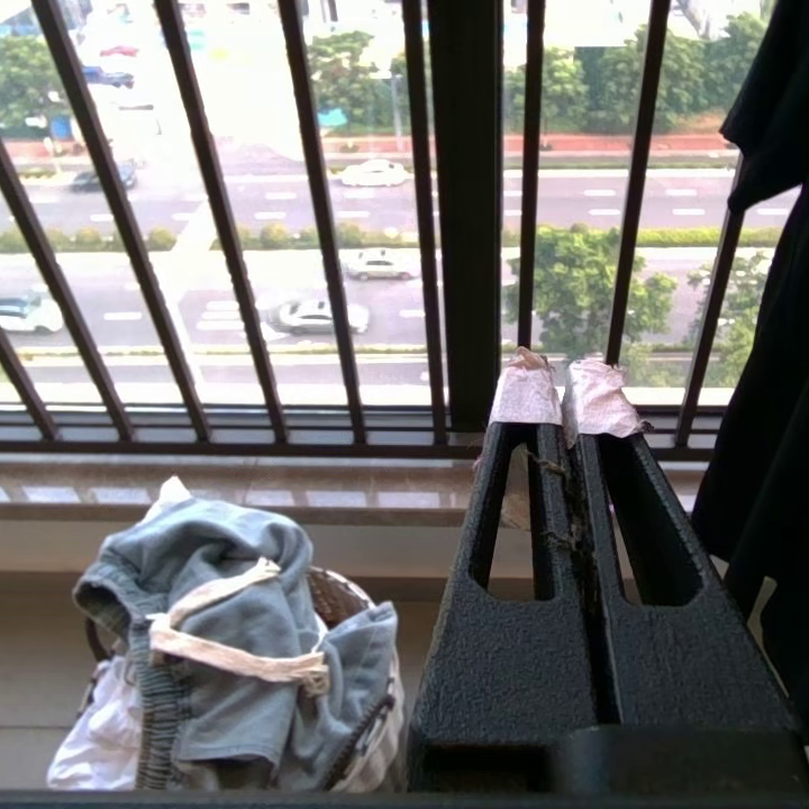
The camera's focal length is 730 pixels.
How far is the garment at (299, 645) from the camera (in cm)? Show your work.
Actual span ≈ 29.3 cm
Endpoints: (127, 643), (394, 647)
Span in the image = √((394 - 127)² + (647 - 643)²) = 267 px
Depth = focal length · actual span / span in the image = 730 · 29.3 / 267 = 80.1 cm
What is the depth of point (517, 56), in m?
0.799
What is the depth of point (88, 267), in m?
0.992
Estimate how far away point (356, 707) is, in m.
0.828
